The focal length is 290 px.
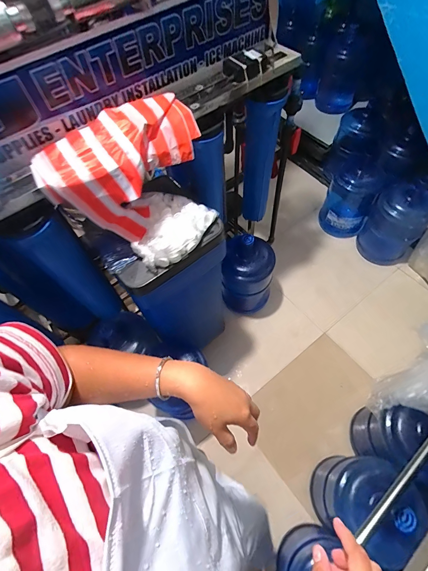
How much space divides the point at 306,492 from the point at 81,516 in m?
1.495

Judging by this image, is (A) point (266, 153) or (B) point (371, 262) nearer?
(A) point (266, 153)

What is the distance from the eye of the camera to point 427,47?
4.270 ft

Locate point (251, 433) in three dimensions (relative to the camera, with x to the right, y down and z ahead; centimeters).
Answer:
(5.3, 20.8, 40.6)

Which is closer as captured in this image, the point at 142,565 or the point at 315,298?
the point at 142,565

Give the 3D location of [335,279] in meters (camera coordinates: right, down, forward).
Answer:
(0.697, -0.036, 1.664)

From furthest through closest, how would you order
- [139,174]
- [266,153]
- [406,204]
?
[406,204], [266,153], [139,174]

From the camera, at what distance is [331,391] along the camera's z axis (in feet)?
4.726

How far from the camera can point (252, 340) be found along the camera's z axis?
59.32 inches

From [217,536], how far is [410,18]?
6.226 feet

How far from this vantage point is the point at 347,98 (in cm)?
210.9

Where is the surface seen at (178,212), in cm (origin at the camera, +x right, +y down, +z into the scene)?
(-9.7, -19.9, 79.2)

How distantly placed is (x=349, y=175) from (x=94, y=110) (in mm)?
1320

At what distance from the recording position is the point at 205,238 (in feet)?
2.639

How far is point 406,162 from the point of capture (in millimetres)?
1702

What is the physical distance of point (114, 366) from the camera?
0.402 m

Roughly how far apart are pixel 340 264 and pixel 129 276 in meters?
1.339

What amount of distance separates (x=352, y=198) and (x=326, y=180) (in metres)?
0.572

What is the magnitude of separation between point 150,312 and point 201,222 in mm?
334

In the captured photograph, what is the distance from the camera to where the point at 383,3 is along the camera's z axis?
124.1 centimetres

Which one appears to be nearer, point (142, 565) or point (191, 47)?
point (142, 565)

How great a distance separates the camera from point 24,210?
0.618 m

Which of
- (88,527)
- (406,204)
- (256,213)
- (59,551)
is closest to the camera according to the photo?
(59,551)
